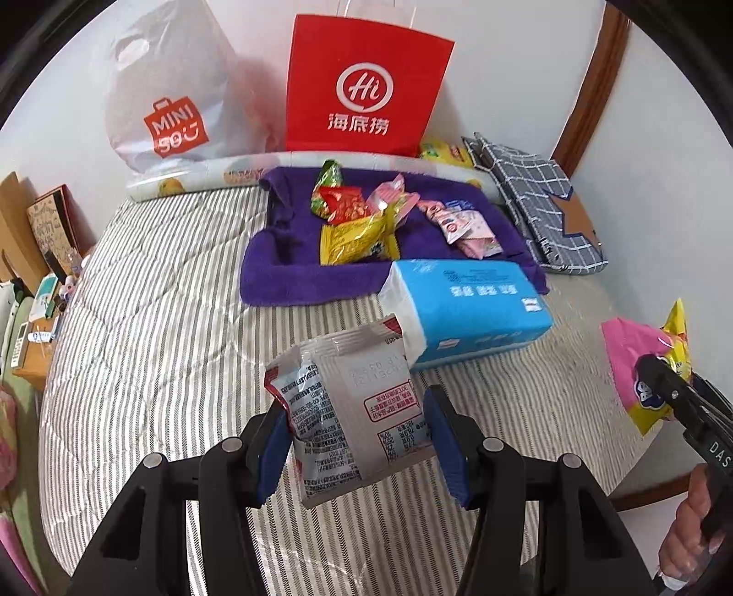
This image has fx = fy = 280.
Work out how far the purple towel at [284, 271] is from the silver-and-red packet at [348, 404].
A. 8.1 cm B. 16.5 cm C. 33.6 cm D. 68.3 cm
B
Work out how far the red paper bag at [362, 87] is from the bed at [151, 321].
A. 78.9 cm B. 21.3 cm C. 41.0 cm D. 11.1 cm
C
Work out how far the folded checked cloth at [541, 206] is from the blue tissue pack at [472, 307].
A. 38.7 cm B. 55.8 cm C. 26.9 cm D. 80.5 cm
A
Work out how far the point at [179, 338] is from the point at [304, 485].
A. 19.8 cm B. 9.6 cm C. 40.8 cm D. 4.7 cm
A
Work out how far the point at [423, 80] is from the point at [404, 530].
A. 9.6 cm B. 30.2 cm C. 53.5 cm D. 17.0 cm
C
